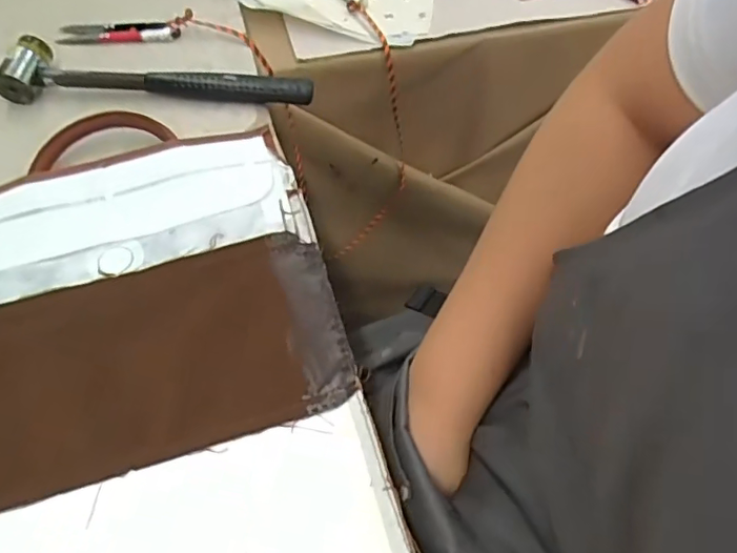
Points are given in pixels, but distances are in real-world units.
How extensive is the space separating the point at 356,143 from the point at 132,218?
0.917 feet

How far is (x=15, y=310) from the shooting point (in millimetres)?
369

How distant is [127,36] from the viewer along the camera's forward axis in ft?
1.70

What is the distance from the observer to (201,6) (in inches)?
22.05

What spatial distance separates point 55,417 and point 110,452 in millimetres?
40

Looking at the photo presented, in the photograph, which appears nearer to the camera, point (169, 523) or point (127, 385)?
point (169, 523)

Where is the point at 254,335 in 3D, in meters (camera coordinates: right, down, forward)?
(-0.066, 0.035, 0.352)

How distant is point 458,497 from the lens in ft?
1.10

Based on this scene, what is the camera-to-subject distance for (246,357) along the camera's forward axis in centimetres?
34.7

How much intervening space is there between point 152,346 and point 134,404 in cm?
3.5

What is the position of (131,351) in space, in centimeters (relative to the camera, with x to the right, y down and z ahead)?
(-13.7, 4.4, 35.3)

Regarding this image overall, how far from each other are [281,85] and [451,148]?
265 millimetres

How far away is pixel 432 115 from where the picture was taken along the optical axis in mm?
632

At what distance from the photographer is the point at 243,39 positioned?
0.51m

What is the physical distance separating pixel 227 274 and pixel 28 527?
0.17m

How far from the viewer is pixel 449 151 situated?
2.213 ft

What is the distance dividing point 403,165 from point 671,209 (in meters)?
0.47

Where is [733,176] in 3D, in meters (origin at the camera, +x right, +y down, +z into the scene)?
(0.114, -0.031, 0.181)

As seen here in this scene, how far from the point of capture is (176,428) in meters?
0.33

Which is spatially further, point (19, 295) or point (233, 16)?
point (233, 16)

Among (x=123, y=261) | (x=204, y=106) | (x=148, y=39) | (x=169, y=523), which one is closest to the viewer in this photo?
(x=169, y=523)

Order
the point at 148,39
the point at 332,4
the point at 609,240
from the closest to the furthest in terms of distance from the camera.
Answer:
the point at 609,240
the point at 148,39
the point at 332,4

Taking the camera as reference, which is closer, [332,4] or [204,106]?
[204,106]
